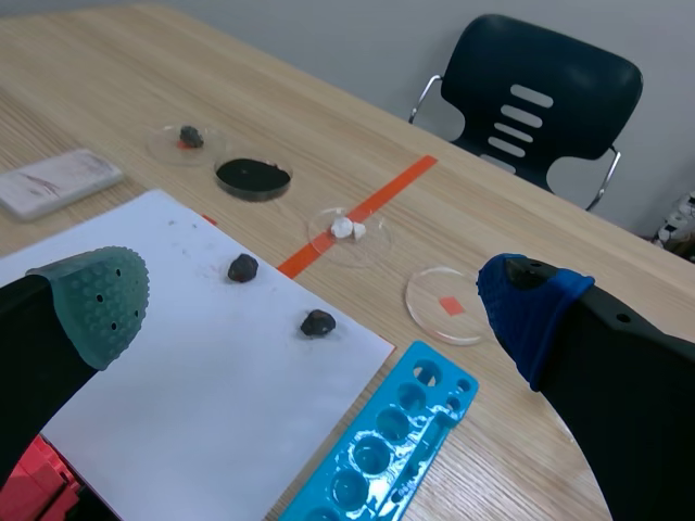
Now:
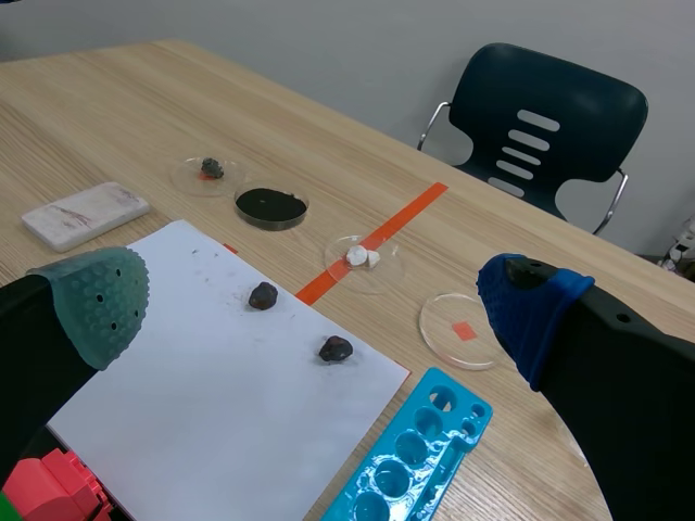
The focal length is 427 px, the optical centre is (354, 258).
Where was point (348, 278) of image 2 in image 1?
[332, 251]
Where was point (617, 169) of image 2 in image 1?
[609, 147]
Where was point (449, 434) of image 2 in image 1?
[432, 409]
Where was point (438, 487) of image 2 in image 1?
[421, 464]
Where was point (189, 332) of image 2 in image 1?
[164, 305]
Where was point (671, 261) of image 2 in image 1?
[660, 241]
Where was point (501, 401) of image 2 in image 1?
[487, 376]
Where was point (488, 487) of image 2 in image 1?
[472, 463]
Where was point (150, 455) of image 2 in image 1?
[120, 432]
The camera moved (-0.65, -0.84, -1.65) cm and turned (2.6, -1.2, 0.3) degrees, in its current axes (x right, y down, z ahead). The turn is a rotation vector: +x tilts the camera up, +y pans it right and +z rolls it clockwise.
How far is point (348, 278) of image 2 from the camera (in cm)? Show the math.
In image 1: (332, 251)
Lens distortion: small
Without the rotation = (332, 251) rotated by (-2.6, 1.2, -0.3) degrees = (341, 270)
Parallax in y = 270 − 278 = -8 px, too small to triangulate
Depth by eye ≈ 45.4 cm
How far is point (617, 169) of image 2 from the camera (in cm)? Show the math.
In image 1: (609, 147)
Lens distortion: small
Without the rotation = (609, 147) rotated by (-2.6, 1.2, -0.3) degrees = (618, 165)
Parallax in y = 165 − 169 = -4 px, too small to triangulate
Depth by eye ≈ 104.9 cm
